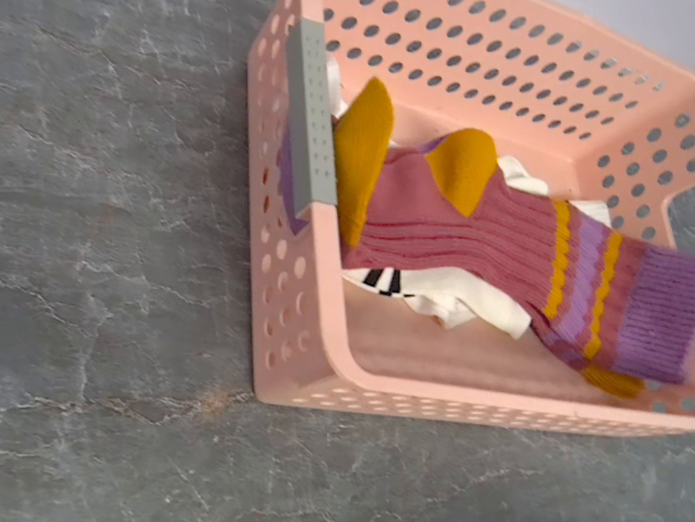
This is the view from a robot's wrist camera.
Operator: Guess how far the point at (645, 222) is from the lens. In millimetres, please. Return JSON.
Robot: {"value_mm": 441}
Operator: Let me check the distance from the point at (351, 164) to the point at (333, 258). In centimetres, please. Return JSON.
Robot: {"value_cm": 3.9}
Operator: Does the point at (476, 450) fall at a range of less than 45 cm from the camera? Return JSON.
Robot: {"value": true}
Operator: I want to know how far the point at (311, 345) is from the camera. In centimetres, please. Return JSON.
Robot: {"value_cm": 22.4}
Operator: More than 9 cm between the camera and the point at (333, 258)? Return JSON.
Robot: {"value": true}
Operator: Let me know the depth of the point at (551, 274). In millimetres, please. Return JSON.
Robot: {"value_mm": 368}
